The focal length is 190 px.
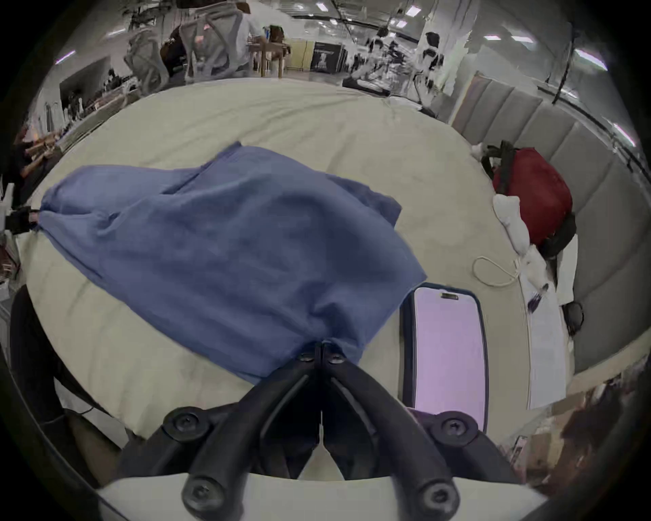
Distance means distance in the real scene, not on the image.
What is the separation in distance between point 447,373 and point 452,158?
0.456m

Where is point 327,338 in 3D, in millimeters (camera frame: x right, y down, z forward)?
(1, 44, 104)

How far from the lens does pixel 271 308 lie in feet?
0.356

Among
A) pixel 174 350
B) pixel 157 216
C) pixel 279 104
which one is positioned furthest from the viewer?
pixel 279 104

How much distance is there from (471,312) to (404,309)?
0.068 meters

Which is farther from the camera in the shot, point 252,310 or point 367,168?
point 367,168

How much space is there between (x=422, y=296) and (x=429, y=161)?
0.291 metres

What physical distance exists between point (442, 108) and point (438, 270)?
354.9 cm

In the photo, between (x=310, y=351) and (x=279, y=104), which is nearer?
(x=310, y=351)

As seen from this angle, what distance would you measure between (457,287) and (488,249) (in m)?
0.108

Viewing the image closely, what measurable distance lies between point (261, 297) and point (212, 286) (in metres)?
0.034

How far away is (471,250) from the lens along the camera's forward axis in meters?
0.184

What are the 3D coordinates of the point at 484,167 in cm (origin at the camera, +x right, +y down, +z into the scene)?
(46.0, -27.1, 39.1)

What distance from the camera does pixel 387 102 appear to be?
596 mm

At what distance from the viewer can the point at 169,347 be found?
87 mm

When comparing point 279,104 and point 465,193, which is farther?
point 279,104

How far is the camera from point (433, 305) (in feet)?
0.417

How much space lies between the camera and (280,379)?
0.071 meters

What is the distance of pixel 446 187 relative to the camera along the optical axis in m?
0.251

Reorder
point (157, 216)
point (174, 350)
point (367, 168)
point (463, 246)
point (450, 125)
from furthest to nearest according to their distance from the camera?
1. point (450, 125)
2. point (367, 168)
3. point (463, 246)
4. point (157, 216)
5. point (174, 350)

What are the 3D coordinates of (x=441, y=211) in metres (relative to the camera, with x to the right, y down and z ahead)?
(0.146, -0.061, 0.209)

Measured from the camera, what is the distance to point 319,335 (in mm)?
105

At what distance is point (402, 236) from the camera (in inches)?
6.71
